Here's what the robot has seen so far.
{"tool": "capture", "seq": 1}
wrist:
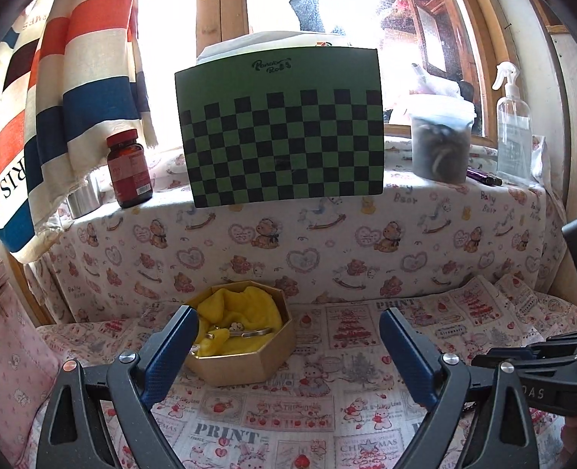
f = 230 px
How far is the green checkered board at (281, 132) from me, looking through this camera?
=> Looks like 6.9 inches.
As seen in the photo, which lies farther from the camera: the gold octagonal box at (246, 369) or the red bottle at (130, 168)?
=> The red bottle is more distant.
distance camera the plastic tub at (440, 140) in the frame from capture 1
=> Close to 8.4 inches.
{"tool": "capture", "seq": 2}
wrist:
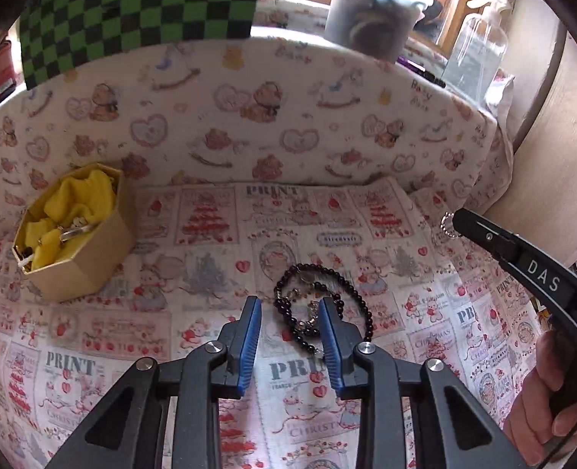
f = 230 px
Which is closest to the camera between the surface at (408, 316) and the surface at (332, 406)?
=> It looks like the surface at (332, 406) is nearer.
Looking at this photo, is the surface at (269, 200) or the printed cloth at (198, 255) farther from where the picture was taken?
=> Probably the surface at (269, 200).
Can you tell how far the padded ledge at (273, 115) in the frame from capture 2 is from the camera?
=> I'd say 6.9 inches.
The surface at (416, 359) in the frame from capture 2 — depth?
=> Roughly 5.8 inches from the viewpoint.
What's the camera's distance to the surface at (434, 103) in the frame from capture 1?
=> Roughly 8.0 inches from the viewpoint.
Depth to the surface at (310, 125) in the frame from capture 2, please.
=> 7.5 inches from the camera.
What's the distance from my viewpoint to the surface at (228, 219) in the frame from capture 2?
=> 7.8 inches from the camera.
